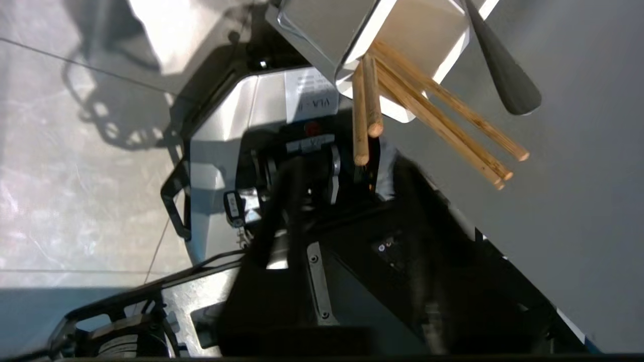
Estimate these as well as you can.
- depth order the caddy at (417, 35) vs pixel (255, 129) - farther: Pixel (255, 129)
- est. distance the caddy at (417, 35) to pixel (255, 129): 393 mm
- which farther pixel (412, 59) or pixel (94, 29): Pixel (94, 29)
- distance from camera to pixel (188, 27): 669 mm
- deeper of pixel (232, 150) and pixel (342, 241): Pixel (232, 150)
